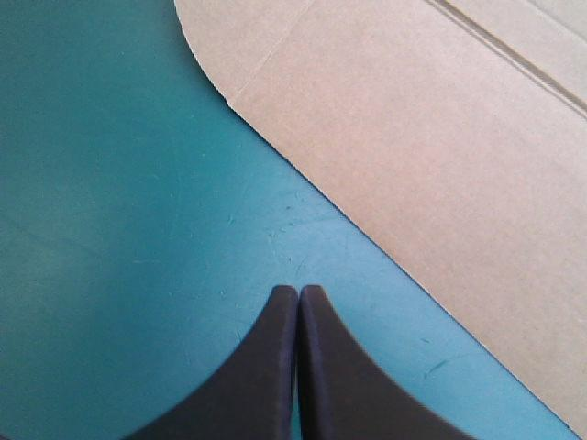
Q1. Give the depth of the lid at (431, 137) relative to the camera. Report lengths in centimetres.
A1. Somewhere near 21.1 centimetres.

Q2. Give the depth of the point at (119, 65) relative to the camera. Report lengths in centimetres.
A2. Somewhere near 23.8 centimetres.

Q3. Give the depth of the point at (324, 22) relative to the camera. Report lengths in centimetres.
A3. Somewhere near 23.5 centimetres.

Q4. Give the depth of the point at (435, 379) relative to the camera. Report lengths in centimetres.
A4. Somewhere near 18.8 centimetres.

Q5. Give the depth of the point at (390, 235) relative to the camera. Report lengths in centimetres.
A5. Somewhere near 20.3 centimetres.

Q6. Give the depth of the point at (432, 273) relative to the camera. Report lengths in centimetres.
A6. Somewhere near 19.7 centimetres.

